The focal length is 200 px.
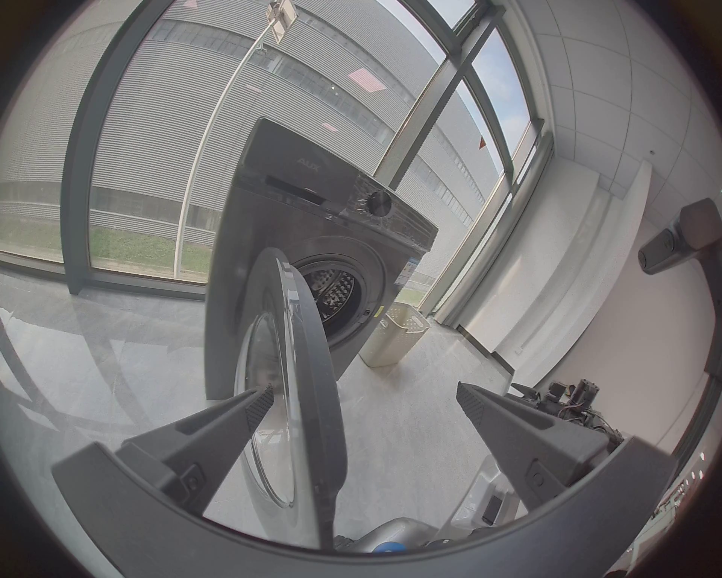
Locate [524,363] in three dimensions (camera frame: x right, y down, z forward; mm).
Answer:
(2231, 1024, 2064)

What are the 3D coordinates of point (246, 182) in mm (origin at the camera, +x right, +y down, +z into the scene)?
(-185, -172, 267)

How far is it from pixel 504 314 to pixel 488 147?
1.939 m

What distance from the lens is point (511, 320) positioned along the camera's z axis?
82.62 inches

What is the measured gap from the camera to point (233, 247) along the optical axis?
1.049 ft

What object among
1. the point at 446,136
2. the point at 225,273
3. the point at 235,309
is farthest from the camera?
the point at 446,136

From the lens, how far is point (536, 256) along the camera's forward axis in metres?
1.886

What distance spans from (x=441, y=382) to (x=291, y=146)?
1.596 m

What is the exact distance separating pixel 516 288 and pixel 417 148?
2.150 metres

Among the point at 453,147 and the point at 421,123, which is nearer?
the point at 421,123

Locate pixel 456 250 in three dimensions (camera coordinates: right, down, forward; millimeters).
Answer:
(1093, -433, 2069)

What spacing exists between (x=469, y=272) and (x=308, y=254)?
223.6 centimetres

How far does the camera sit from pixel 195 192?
64.6 centimetres

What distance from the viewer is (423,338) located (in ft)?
6.028

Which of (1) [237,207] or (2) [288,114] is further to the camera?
(2) [288,114]

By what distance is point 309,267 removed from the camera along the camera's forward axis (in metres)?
0.443

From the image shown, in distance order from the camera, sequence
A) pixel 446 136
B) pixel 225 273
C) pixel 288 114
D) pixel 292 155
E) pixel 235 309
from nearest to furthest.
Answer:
pixel 292 155 → pixel 225 273 → pixel 235 309 → pixel 288 114 → pixel 446 136

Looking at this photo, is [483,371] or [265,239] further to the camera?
[483,371]

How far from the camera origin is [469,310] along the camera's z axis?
244.2cm

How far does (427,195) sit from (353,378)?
1316 millimetres

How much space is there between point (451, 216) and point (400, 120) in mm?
991

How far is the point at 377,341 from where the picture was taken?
107.7 cm

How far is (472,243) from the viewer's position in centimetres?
199.1
